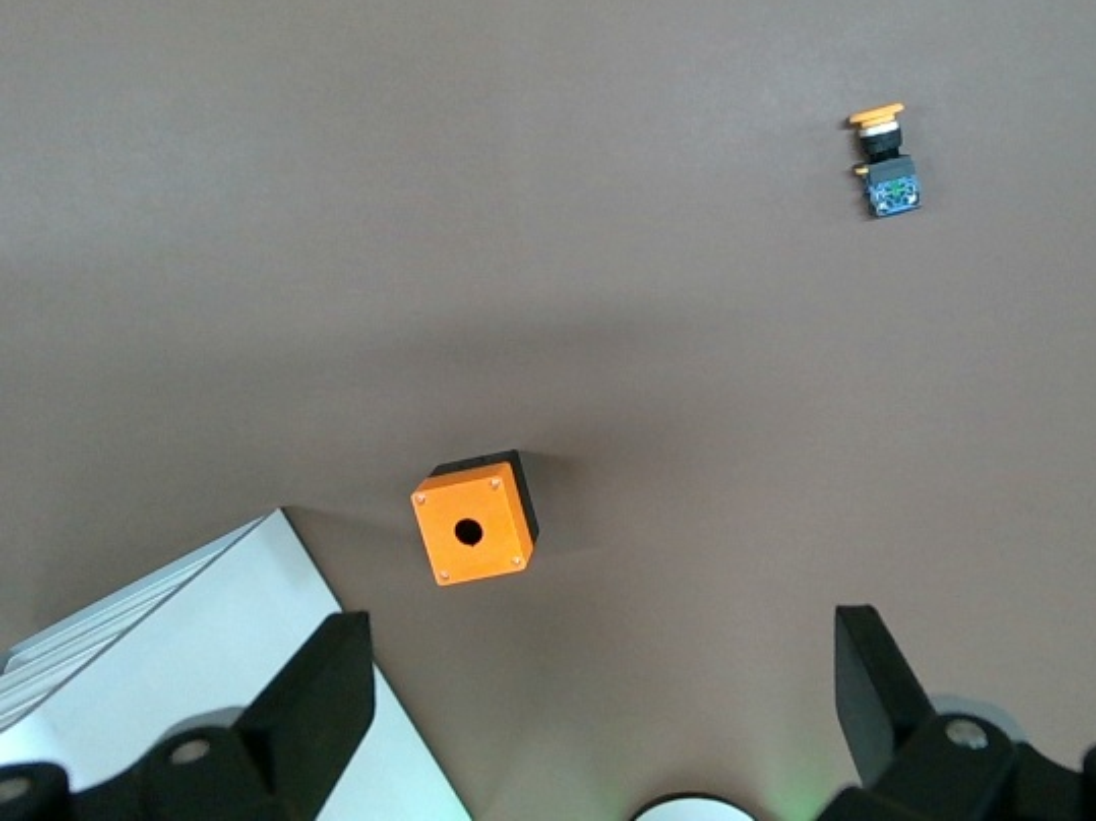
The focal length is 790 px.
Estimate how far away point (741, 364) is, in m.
0.626
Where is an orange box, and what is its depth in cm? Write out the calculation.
Position in the image: (472, 504)
Opposite edges: (422, 533), (530, 505)
Apparent size = √((530 - 422)² + (533 - 505)²) = 112 px
Physical size ≈ 8.4 cm
Distance = focal length × physical size / apparent size = 790 × 8.4 / 112 = 59.2 cm
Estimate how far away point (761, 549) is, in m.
0.654
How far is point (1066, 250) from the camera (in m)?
0.600
